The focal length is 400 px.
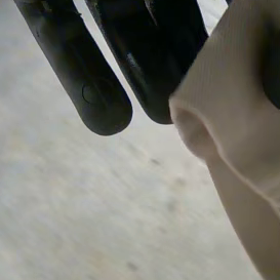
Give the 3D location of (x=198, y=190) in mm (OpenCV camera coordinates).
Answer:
(90, 77, 614)

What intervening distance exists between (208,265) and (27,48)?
2.243ft

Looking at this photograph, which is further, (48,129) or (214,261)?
(48,129)

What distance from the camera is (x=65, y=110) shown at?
2.727 ft

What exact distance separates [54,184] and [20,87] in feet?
0.93

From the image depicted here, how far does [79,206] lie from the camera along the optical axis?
0.70m

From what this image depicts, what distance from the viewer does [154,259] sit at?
23.23 inches

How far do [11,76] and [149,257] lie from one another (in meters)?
0.57

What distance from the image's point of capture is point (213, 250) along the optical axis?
55.6cm

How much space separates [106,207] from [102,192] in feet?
0.10

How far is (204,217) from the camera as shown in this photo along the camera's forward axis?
0.59 m

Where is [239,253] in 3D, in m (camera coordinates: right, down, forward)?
(0.135, 0.156, 0.538)

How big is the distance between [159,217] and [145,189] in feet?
0.19

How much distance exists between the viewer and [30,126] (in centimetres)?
84.7

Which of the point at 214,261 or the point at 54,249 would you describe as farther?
the point at 54,249

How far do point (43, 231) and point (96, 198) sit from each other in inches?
4.01

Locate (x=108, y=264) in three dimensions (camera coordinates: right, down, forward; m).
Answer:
(-0.044, 0.184, 0.619)

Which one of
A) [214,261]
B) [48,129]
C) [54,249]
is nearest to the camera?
[214,261]

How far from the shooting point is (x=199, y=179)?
0.62 meters

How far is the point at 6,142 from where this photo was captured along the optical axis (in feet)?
2.79

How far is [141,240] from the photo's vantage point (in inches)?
24.19

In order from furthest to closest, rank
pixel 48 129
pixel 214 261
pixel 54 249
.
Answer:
pixel 48 129, pixel 54 249, pixel 214 261
